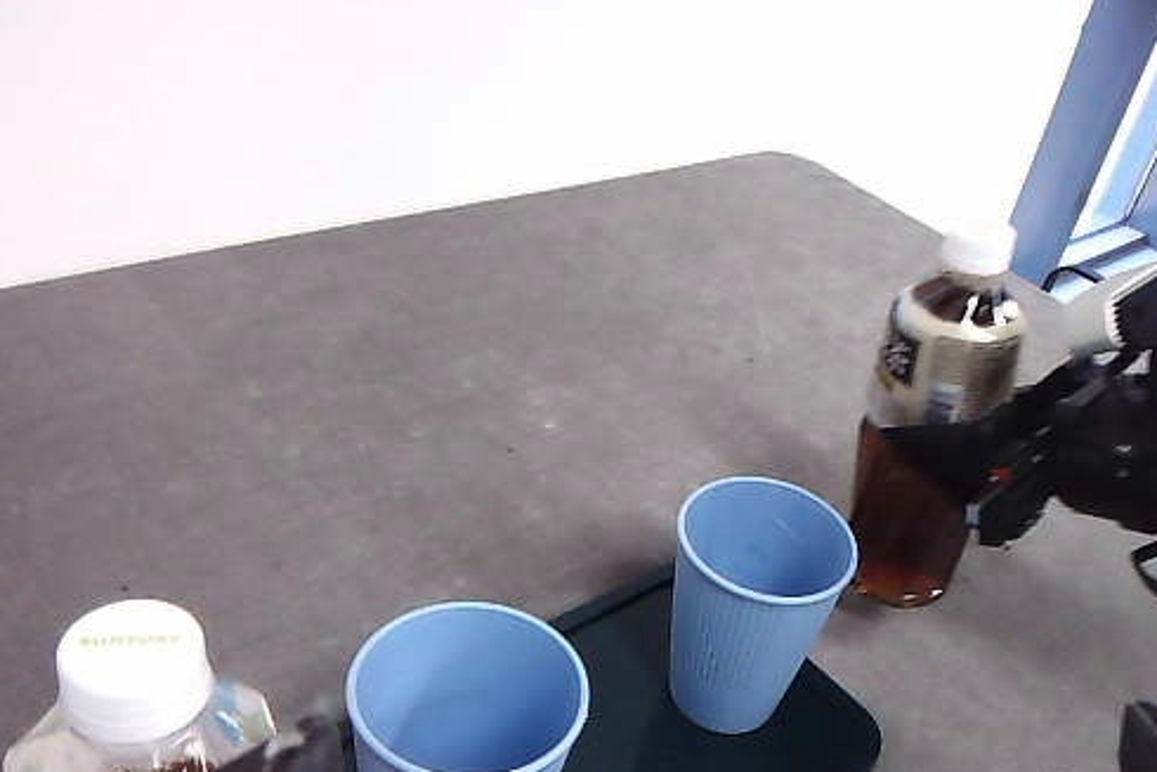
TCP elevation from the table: 32 centimeters
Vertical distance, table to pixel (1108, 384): 20 centimeters
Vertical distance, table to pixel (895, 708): 0 centimeters
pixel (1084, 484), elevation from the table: 16 centimeters
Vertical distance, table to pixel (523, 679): 9 centimeters
